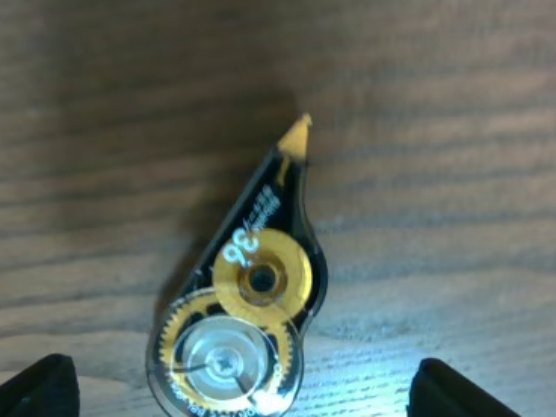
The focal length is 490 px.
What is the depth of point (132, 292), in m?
0.157
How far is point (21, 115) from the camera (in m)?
0.150
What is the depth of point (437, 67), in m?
0.145
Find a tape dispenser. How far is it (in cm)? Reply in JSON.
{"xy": [237, 315], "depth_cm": 14.3}
